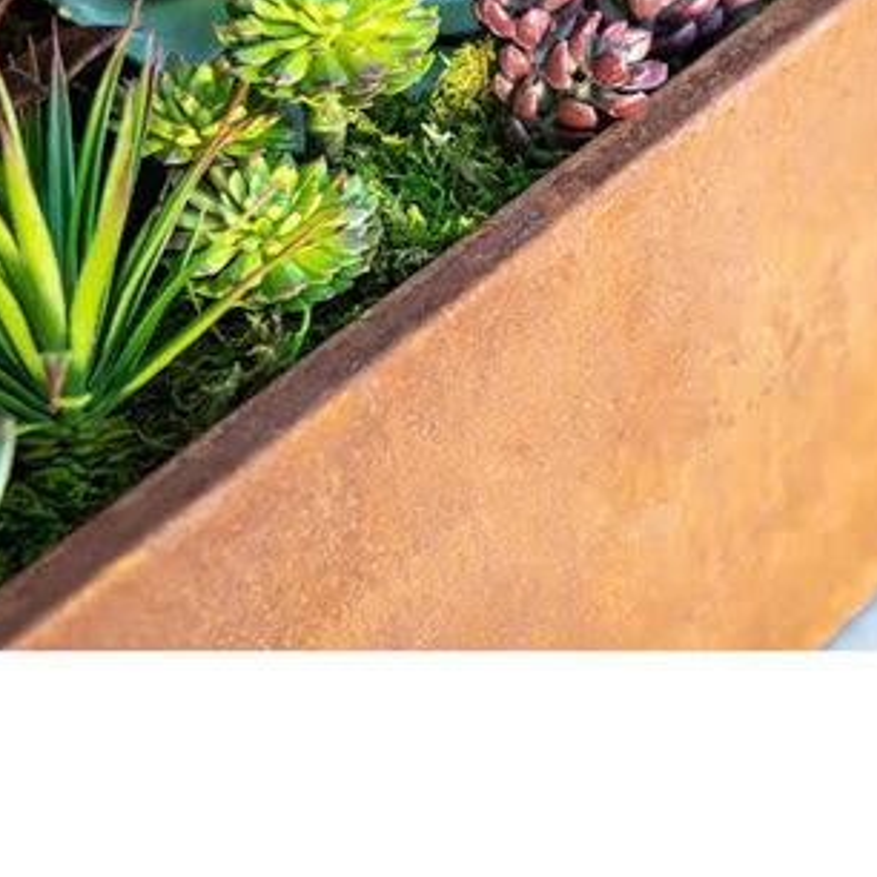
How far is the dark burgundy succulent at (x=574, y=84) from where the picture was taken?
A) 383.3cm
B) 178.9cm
B
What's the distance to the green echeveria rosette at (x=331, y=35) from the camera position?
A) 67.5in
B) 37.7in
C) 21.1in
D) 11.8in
A
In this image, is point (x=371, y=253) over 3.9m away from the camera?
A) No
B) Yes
A
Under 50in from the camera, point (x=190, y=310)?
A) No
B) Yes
A
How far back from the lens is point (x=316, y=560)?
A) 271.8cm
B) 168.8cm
B
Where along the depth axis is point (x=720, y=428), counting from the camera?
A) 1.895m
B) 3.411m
A
